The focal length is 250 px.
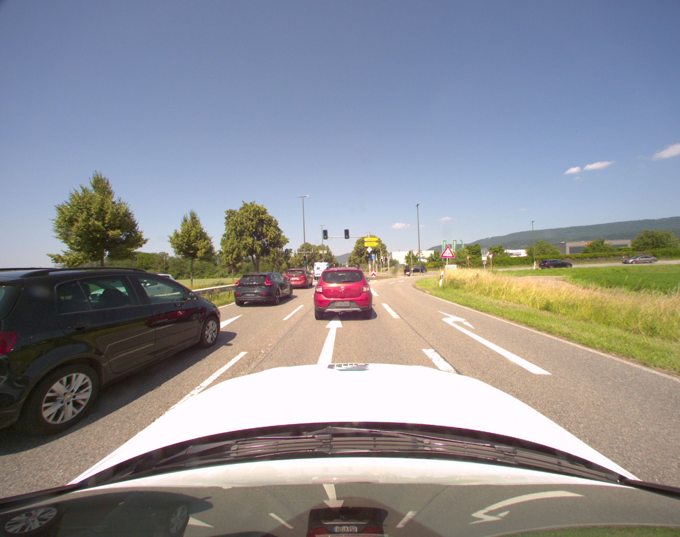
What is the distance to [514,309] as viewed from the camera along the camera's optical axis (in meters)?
8.45

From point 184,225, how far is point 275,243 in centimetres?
2602

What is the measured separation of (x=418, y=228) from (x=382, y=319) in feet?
136

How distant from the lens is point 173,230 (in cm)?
3324

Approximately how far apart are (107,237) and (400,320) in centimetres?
2655

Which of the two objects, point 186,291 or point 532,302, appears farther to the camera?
point 532,302

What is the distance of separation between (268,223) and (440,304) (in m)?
52.3

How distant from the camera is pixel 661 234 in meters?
54.5

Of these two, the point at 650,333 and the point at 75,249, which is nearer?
the point at 650,333

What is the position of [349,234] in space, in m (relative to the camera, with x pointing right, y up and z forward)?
(0.69, 4.69, 37.25)

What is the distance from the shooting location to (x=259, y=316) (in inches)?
327

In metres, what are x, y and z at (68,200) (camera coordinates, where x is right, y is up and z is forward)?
(-22.18, 5.26, 20.46)

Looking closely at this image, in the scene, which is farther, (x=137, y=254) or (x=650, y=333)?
(x=137, y=254)

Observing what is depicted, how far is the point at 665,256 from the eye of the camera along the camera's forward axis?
53.2 m

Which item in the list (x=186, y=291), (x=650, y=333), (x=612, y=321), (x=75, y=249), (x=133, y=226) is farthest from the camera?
(x=133, y=226)

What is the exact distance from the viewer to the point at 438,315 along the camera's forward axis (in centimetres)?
779

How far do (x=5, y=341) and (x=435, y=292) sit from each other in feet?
44.7

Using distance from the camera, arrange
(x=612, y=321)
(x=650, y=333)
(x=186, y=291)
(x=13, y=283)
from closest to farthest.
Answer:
(x=13, y=283) < (x=186, y=291) < (x=650, y=333) < (x=612, y=321)

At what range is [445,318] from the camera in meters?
7.26

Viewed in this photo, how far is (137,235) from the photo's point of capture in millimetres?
22780

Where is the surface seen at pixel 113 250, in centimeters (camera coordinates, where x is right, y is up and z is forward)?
(-2022, 146, 2220)

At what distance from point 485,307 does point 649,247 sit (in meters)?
79.1

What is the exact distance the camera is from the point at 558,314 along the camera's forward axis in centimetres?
770
